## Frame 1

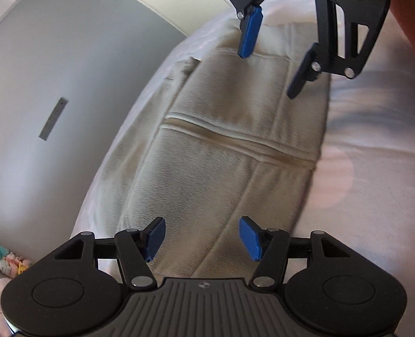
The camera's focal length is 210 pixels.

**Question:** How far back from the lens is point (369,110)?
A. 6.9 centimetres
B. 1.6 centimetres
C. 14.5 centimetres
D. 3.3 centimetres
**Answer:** C

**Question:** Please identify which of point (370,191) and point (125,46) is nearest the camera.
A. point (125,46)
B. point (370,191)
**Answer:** B

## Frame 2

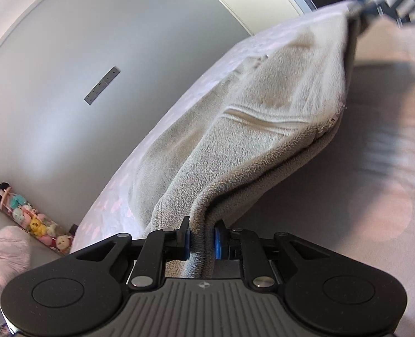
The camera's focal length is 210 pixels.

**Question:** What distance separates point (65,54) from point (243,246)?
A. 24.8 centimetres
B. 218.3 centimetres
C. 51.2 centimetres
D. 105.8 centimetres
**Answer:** B

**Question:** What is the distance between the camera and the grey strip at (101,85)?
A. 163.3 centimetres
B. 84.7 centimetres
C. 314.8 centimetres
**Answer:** A

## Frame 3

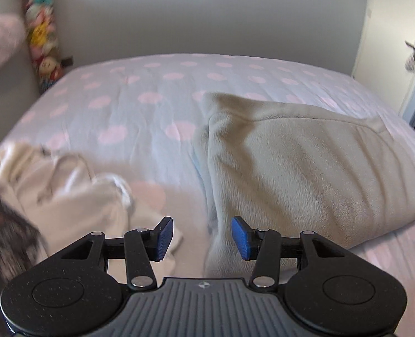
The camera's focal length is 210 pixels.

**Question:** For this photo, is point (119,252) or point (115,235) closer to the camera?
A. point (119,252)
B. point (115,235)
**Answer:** A

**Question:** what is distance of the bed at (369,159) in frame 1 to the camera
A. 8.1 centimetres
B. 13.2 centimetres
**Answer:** B

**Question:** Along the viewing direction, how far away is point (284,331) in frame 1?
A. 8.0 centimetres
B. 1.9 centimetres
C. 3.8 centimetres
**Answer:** C

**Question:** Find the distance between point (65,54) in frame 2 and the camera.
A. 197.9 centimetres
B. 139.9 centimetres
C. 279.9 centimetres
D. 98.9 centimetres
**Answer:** B

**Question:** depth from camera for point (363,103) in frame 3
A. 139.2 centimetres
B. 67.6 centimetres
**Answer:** B

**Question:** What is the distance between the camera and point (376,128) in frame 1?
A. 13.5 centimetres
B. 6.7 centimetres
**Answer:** A

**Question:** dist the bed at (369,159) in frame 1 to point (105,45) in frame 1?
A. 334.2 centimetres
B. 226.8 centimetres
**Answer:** B

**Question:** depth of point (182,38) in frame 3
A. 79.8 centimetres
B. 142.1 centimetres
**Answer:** B

